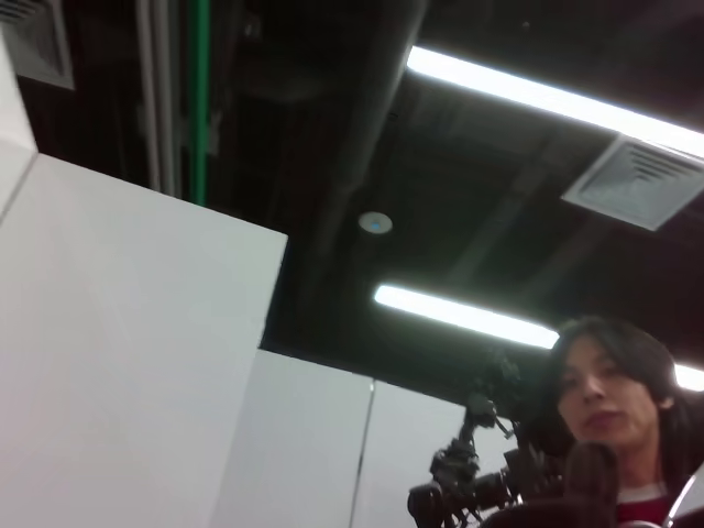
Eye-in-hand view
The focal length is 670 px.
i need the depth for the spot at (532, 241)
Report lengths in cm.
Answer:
377.5 cm
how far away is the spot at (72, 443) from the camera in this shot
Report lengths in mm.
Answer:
792 mm
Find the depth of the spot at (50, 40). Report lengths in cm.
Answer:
259.3 cm
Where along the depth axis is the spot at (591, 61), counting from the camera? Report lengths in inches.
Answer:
104.4 in
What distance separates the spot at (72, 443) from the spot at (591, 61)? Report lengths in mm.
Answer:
2479 mm
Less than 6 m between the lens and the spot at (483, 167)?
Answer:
yes
